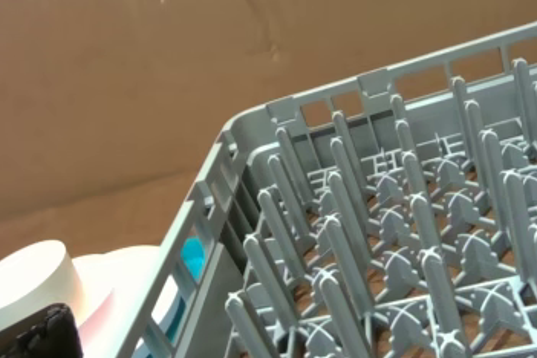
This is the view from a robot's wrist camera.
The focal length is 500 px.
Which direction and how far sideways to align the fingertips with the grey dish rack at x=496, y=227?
Right 5.1 inches

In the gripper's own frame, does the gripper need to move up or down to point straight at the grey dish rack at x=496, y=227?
Down

